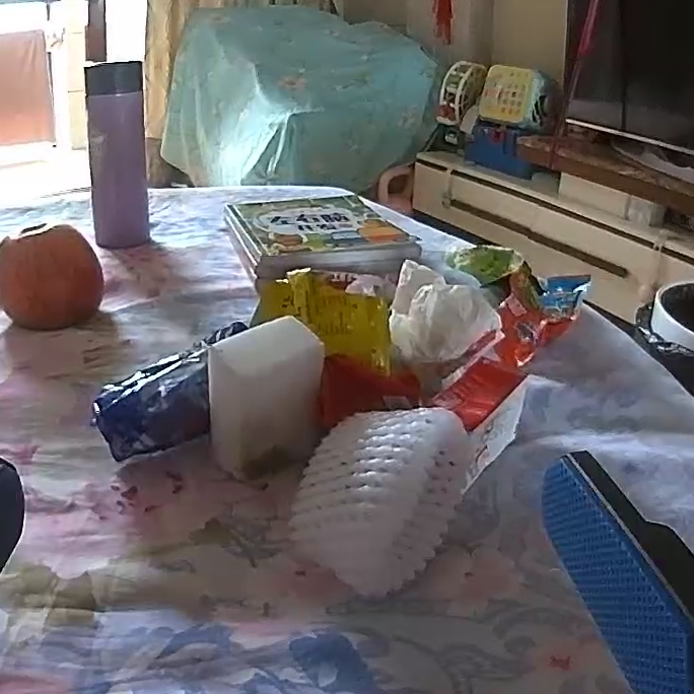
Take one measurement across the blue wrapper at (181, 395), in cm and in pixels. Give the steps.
Real size ≈ 5.6 cm
Opposite edges: (163, 359), (202, 438)
Apparent size = √((202 - 163)² + (438 - 359)²) = 88 px
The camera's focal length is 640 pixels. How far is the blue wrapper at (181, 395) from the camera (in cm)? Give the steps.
Depth = focal length · real size / apparent size = 640 · 5.6 / 88 = 40.7 cm
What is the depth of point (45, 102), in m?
3.469
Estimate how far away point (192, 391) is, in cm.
38.2
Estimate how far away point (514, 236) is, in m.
1.846
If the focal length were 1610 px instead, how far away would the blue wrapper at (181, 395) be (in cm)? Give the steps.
Depth = focal length · real size / apparent size = 1610 · 5.6 / 88 = 102.5 cm
